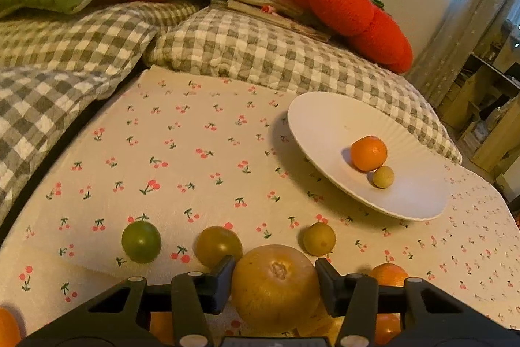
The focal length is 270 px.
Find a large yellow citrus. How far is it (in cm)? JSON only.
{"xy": [276, 288], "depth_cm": 12.6}
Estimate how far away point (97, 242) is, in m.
0.163
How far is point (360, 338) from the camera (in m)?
0.062
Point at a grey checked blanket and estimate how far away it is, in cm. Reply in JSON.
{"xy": [246, 48], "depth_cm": 34.3}
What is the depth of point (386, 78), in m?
0.440
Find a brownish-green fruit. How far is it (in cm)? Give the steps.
Location: (218, 246)
Opposite edges: (194, 254), (238, 238)
Size in pixels = sqrt((238 - 194)^2 + (254 - 238)^2) = 47 px
Real size ≈ 3.2 cm
Distance from the camera = focal length * real size / size in pixels = 270 * 3.2 / 47 = 18.4 cm
